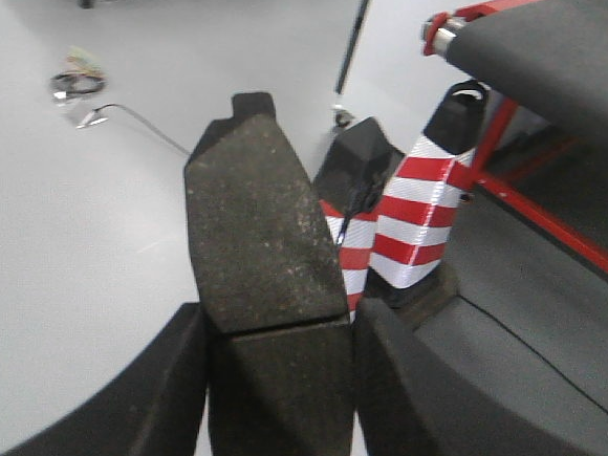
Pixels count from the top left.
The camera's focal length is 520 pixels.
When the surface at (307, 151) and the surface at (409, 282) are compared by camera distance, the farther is the surface at (307, 151).
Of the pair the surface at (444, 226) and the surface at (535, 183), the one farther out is the surface at (535, 183).
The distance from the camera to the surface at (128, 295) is 1.4 metres.
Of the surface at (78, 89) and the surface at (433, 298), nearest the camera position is the surface at (433, 298).
